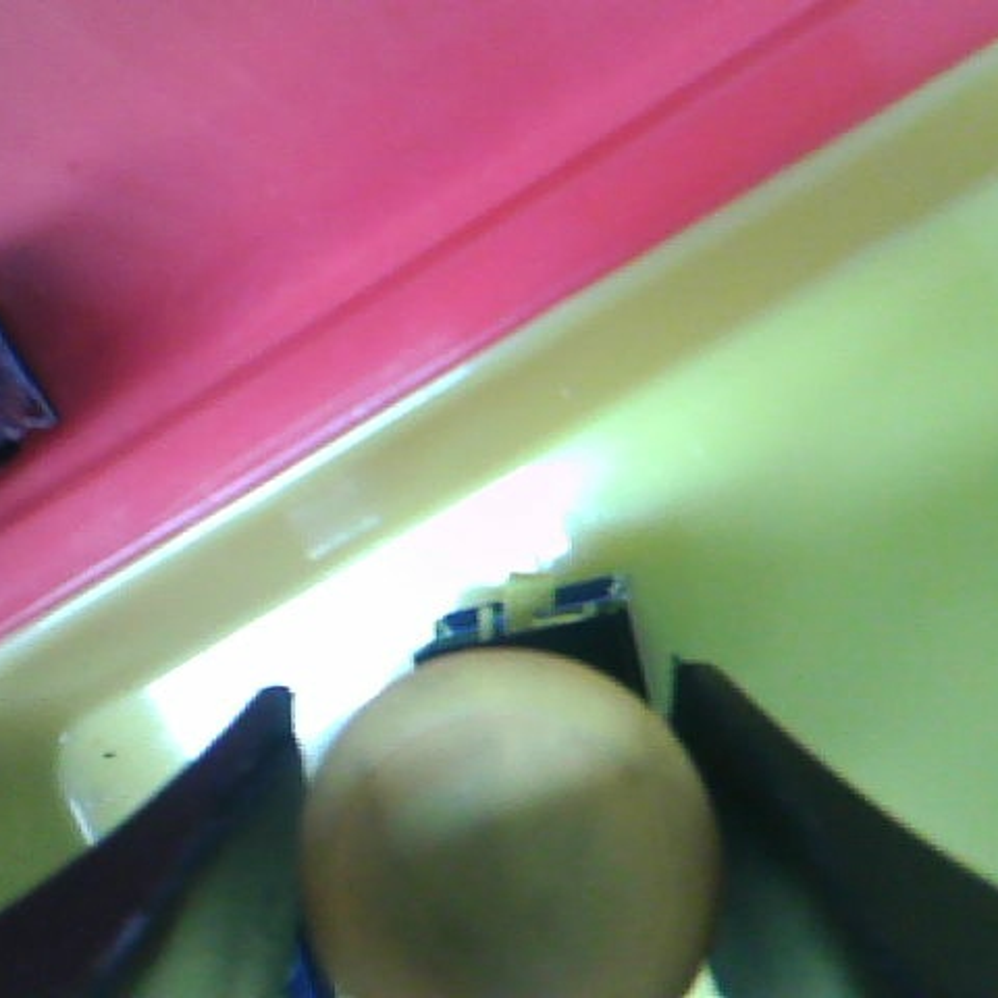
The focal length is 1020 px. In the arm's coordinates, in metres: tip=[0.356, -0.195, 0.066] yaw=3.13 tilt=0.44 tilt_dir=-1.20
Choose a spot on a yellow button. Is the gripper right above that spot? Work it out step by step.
Yellow button: at (516, 832)
Going straight down, the gripper lands at: (502, 756)
Error right in the picture ~ 0.006 m
Error up in the picture ~ -0.001 m
Picture right, in the arm's axes = (cos(yaw), sin(yaw)) = (cos(3.13), sin(3.13)) = (-1.000, 0.012)
Picture up, in the arm's axes = (-sin(yaw), cos(yaw)) = (-0.012, -1.000)
Move = error right * picture right + error up * picture up = 0.006 * (-1.000, 0.012) + (-0.001) * (-0.012, -1.000) = (-0.006, 0.001) m
Goal = tip + move = (0.356, -0.195) + (-0.006, 0.001) = (0.350, -0.194) m
Length of the move = sqrt((-0.006)**2 + 0.001**2) = 0.006 m
Lined up (within 0.02 m)? 0.006 < 0.02, so yes
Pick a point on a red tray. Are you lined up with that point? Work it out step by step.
Red tray: at (233, 188)
Going straight down, the gripper lands at: (502, 756)
Error right in the picture ~ -0.052 m
Error up in the picture ~ 0.084 m
Picture right, in the arm's axes = (cos(yaw), sin(yaw)) = (cos(3.13), sin(3.13)) = (-1.000, 0.012)
Picture up, in the arm's axes = (-sin(yaw), cos(yaw)) = (-0.012, -1.000)
Move = error right * picture right + error up * picture up = -0.052 * (-1.000, 0.012) + 0.084 * (-0.012, -1.000) = (0.051, -0.085) m
Goal = tip + move = (0.356, -0.195) + (0.051, -0.085) = (0.407, -0.280) m
Length of the move = sqrt(0.051**2 + (-0.085)**2) = 0.099 m
Lined up (within 0.02 m)? 0.099 >= 0.02, so no
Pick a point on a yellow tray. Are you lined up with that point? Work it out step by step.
Yellow tray: at (899, 416)
Going straight down, the gripper lands at: (502, 756)
Error right in the picture ~ 0.055 m
Error up in the picture ~ 0.042 m
Picture right, in the arm's axes = (cos(yaw), sin(yaw)) = (cos(3.13), sin(3.13)) = (-1.000, 0.012)
Picture up, in the arm's axes = (-sin(yaw), cos(yaw)) = (-0.012, -1.000)
Move = error right * picture right + error up * picture up = 0.055 * (-1.000, 0.012) + 0.042 * (-0.012, -1.000) = (-0.056, -0.041) m
Goal = tip + move = (0.356, -0.195) + (-0.056, -0.041) = (0.300, -0.236) m
Length of the move = sqrt((-0.056)**2 + (-0.041)**2) = 0.069 m
Lined up (within 0.02 m)? 0.069 >= 0.02, so no
